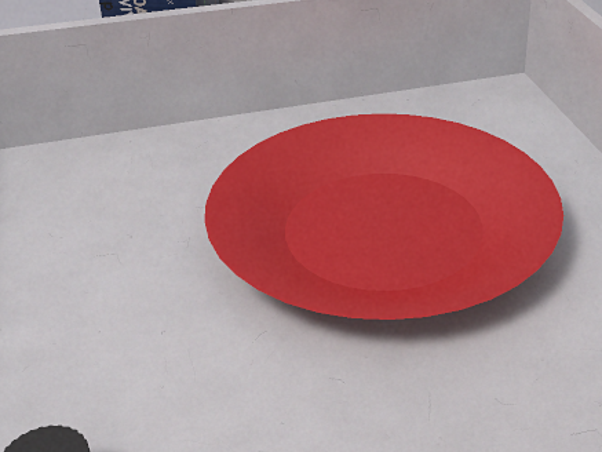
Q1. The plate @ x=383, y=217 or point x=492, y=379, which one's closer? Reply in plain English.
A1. The closer one is point x=492, y=379.

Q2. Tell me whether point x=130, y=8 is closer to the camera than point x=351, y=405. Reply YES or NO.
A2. NO

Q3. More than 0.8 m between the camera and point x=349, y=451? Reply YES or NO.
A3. NO

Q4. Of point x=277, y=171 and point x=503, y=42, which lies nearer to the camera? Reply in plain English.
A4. Point x=277, y=171 is in front.

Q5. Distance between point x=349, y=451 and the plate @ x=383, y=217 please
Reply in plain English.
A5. Straight line: 0.155 m.

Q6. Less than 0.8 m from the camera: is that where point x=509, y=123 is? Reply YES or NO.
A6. YES

